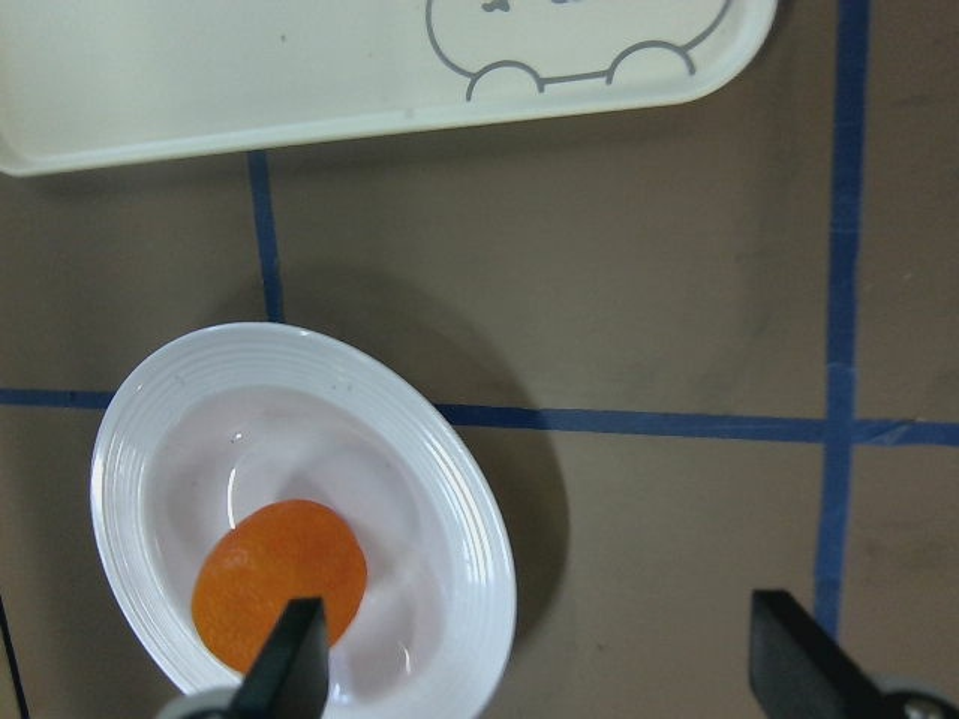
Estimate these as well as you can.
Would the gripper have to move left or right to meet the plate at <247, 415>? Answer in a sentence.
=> Compared with the jaws, the plate at <247, 415> is off to the left.
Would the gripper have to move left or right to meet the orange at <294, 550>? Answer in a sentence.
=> Compared with the jaws, the orange at <294, 550> is off to the left.
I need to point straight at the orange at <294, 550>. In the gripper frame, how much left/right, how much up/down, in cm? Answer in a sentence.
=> To center the orange at <294, 550> on the tool axis, the gripper moves 9.3 centimeters to the left and 3.9 centimeters down.
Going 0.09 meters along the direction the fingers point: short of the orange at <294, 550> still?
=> yep
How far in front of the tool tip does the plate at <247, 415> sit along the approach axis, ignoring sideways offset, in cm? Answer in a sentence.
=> Measured along the approach axis, the fingertips are short of the plate at <247, 415> by 17.3 centimeters.
